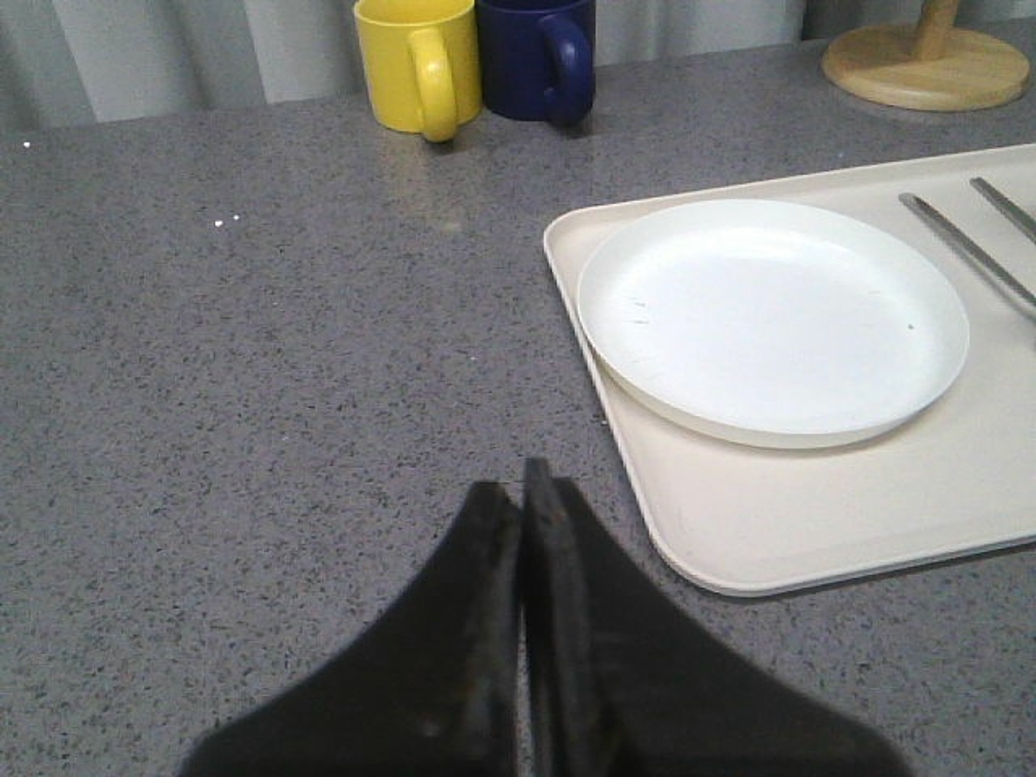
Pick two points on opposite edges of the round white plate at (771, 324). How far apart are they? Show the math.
Physical size ≈ 18.2 cm
Opposite edges: (576, 291), (964, 356)
Size in pixels = sqrt((964 - 576)^2 + (356 - 291)^2) = 393 px
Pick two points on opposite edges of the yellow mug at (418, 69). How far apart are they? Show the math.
Physical size ≈ 8.3 cm
Opposite edges: (364, 73), (477, 65)
Size in pixels = sqrt((477 - 364)^2 + (73 - 65)^2) = 113 px
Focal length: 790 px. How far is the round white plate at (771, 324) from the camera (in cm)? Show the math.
Distance = focal length * physical size / size in pixels = 790 * 18.2 / 393 = 36.6 cm
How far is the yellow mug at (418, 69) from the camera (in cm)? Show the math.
Distance = focal length * physical size / size in pixels = 790 * 8.3 / 113 = 58.0 cm
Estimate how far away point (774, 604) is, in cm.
29.1
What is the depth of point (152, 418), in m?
0.38
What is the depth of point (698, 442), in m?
0.35
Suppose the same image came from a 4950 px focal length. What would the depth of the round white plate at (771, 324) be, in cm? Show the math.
Distance = focal length * physical size / size in pixels = 4950 * 18.2 / 393 = 229.2 cm
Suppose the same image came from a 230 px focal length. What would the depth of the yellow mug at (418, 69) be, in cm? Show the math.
Distance = focal length * physical size / size in pixels = 230 * 8.3 / 113 = 16.9 cm
